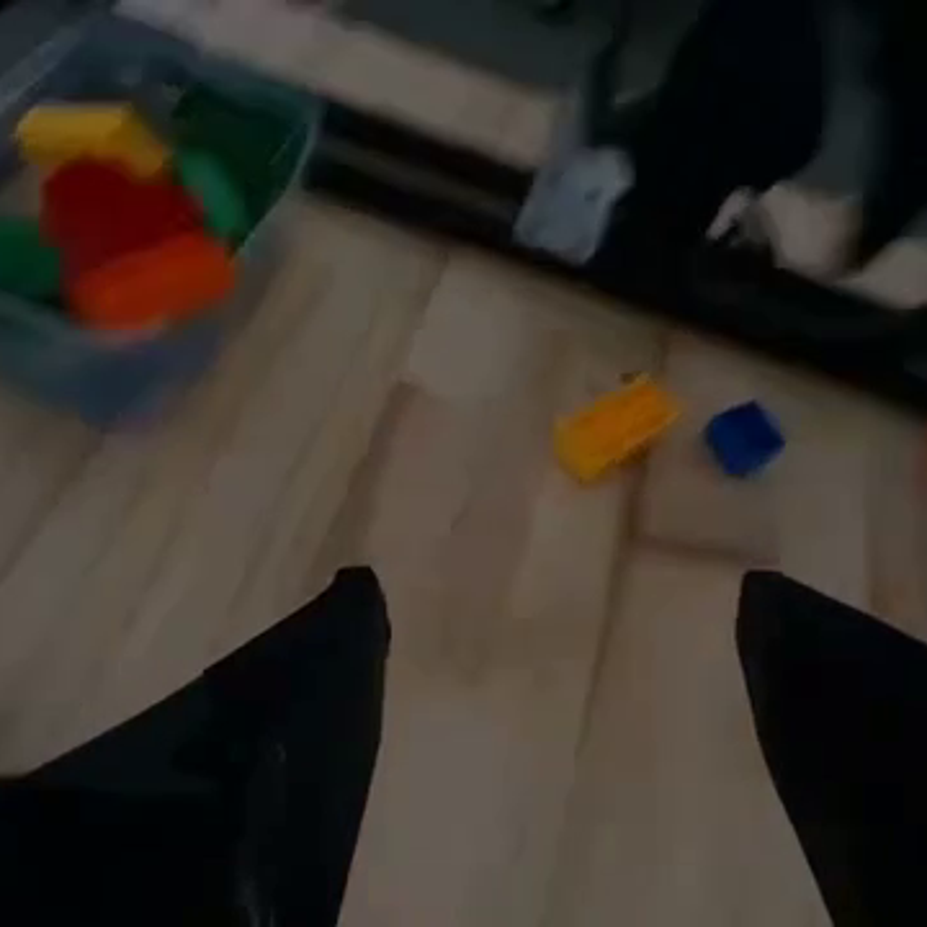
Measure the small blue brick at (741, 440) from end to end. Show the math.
Physical size ≈ 3.9 cm
Edges: (713, 455), (775, 424)
Size in pixels = √((775 - 713)² + (455 - 424)²) = 69 px
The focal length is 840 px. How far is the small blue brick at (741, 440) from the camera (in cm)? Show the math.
Distance = focal length · physical size / size in pixels = 840 · 3.9 / 69 = 47.5 cm
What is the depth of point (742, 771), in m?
0.38
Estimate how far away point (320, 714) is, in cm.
7.5
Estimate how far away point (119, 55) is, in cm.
44.4
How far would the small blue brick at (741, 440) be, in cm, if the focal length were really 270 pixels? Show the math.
Distance = focal length · physical size / size in pixels = 270 · 3.9 / 69 = 15.3 cm
